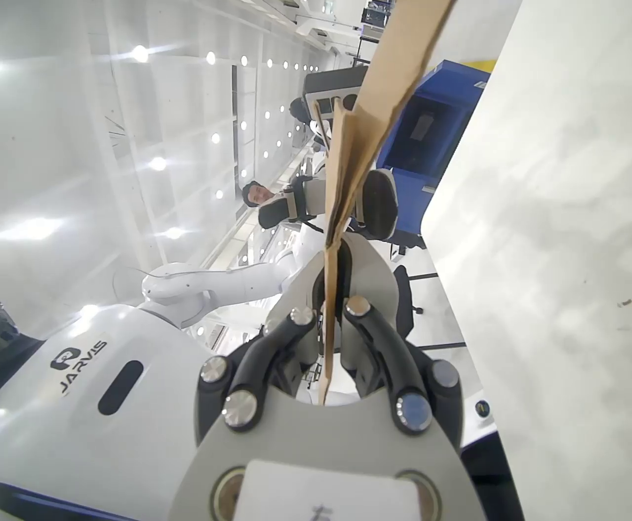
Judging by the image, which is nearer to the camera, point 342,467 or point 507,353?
point 342,467

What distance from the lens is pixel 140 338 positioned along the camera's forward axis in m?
0.313

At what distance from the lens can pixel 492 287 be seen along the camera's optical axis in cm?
35.1

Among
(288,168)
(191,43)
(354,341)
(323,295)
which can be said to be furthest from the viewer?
(288,168)

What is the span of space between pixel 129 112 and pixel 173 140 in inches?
30.82

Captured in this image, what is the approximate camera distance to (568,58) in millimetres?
291

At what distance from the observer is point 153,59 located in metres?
3.206

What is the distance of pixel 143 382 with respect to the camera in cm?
28.6

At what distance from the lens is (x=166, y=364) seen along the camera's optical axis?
0.316 metres

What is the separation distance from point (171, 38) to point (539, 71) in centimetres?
500.4

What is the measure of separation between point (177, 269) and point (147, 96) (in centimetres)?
426.8

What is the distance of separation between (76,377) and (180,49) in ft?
16.821

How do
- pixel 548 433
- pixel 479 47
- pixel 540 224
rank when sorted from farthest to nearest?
pixel 479 47
pixel 540 224
pixel 548 433

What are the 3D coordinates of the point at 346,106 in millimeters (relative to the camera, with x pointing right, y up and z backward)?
(23, 138, -227)

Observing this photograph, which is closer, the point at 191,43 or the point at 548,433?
the point at 548,433

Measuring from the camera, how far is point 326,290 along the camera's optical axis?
4.13 inches

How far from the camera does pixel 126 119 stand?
3.078m

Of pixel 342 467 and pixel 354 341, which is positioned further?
pixel 354 341

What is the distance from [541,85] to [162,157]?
184.44 inches

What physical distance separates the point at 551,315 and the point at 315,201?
290mm

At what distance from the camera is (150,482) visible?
240mm

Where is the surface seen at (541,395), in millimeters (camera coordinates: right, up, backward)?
(234, -160, -239)

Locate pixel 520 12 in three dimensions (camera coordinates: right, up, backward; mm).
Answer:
(371, 450, -404)
